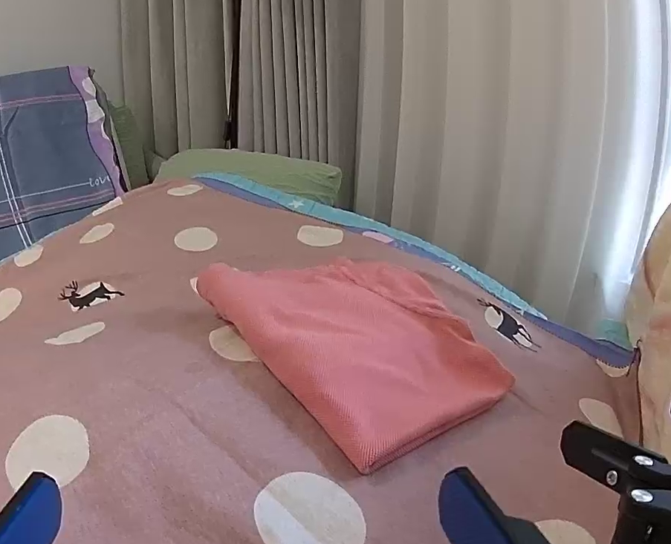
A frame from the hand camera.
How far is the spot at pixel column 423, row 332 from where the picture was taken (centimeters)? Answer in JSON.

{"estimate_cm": 40.4}

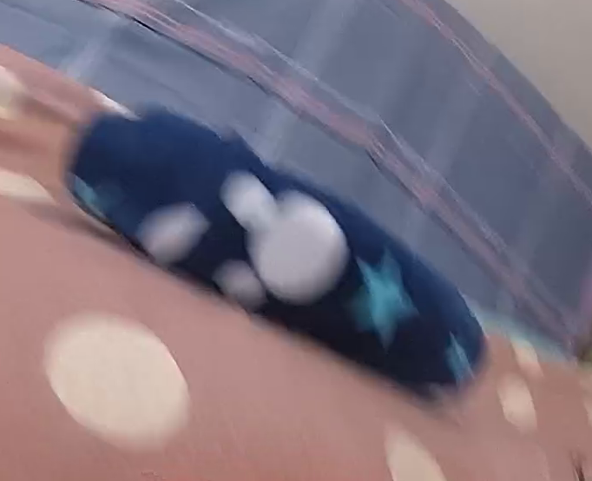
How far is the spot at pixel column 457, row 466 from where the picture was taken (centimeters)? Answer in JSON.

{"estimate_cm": 34.1}

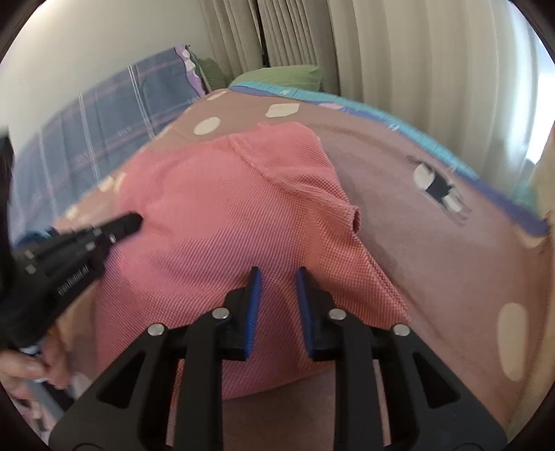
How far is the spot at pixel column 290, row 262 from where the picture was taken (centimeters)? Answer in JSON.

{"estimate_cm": 12.0}

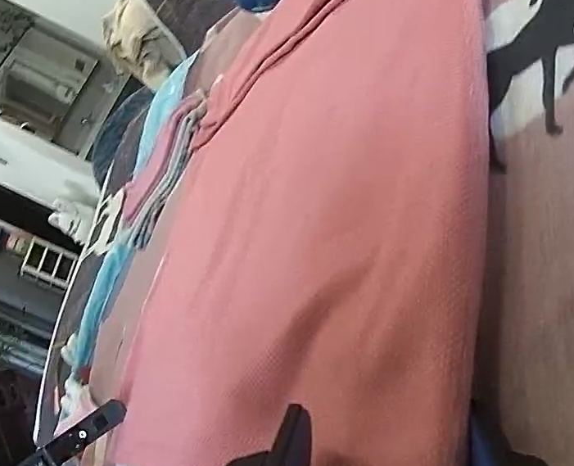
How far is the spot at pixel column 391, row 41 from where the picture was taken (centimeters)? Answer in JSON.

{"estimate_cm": 22.8}

